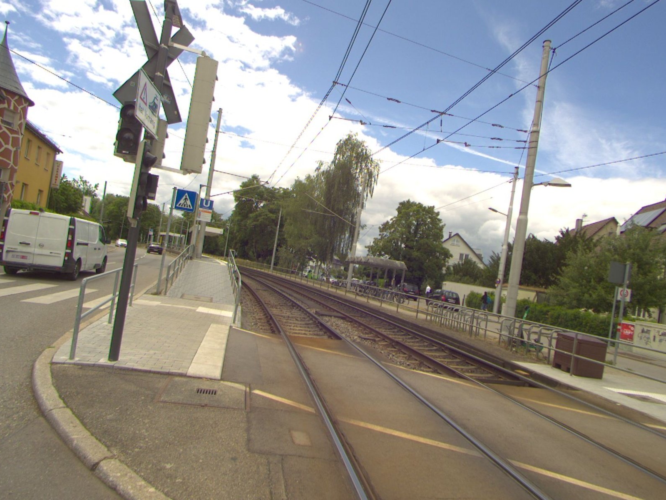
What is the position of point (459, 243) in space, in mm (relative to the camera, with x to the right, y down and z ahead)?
(21028, -924, 67848)

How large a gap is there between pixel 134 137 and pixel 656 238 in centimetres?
3018

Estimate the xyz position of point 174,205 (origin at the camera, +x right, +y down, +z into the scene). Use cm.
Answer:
(-471, -126, 1232)

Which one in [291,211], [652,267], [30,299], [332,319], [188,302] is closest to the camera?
[30,299]

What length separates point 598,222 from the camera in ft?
161

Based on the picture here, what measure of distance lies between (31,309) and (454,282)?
4311 centimetres

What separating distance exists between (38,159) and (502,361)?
3956 cm

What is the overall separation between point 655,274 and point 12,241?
29.9 m

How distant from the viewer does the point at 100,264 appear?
15636 mm

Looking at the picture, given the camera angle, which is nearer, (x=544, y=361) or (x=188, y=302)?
(x=544, y=361)

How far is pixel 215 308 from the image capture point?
37.0ft

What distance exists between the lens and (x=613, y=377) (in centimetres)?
989

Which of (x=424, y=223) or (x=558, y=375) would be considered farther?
(x=424, y=223)

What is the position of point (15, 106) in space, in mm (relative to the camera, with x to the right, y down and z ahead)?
(-17553, -7652, 23088)

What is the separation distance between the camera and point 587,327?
75.5ft

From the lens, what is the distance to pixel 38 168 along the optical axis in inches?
1370

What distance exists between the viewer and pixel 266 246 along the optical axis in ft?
228

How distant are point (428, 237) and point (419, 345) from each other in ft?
149

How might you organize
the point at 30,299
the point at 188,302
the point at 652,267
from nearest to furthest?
the point at 30,299
the point at 188,302
the point at 652,267

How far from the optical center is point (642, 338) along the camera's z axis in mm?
18933

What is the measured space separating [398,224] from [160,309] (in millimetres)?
49622

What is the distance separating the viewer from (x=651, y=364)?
16463 mm

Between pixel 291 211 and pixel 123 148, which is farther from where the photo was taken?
pixel 291 211
